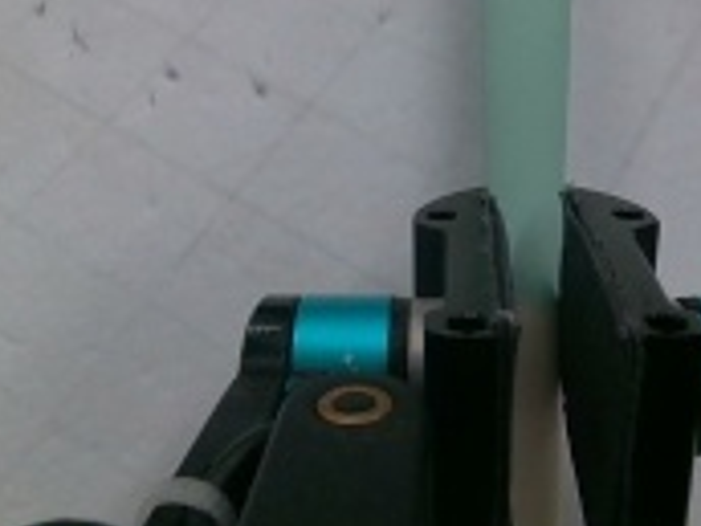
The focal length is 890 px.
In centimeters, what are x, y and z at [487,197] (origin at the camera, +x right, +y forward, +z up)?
(1.6, 10.1, 0.8)

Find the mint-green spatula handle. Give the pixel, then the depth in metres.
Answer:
[527,2], 0.116 metres

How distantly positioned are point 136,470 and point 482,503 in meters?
0.06

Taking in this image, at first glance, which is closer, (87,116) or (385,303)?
(385,303)

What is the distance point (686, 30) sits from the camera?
15.1 centimetres

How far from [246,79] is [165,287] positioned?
3.8 cm

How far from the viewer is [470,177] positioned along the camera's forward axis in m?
0.14

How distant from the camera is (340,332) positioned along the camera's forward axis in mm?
82

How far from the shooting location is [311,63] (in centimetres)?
14.6

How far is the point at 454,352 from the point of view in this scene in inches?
2.94

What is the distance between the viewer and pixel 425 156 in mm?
138

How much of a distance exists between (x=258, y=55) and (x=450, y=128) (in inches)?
1.34

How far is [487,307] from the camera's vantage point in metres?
0.08

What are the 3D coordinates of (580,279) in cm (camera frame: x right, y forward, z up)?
(2.3, 8.7, -0.2)

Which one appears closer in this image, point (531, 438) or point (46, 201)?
point (531, 438)

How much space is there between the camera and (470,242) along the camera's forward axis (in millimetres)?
90

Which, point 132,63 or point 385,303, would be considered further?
point 132,63

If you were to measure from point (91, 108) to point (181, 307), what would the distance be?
1.48 inches
